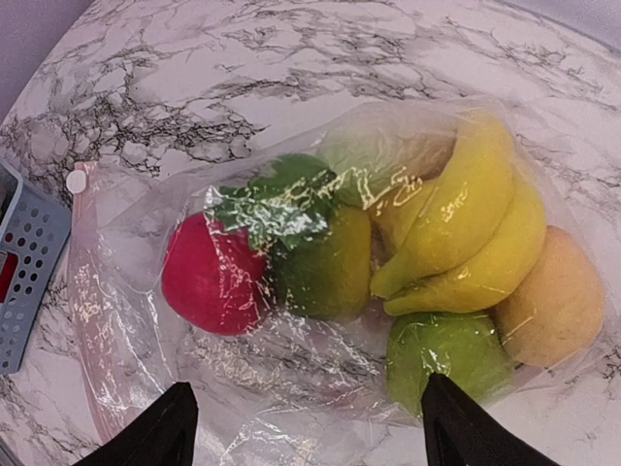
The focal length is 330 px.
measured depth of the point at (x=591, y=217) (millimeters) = 208
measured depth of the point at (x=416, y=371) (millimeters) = 148
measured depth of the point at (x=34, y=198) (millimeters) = 224
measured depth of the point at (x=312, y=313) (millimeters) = 177
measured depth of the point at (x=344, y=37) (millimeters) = 304
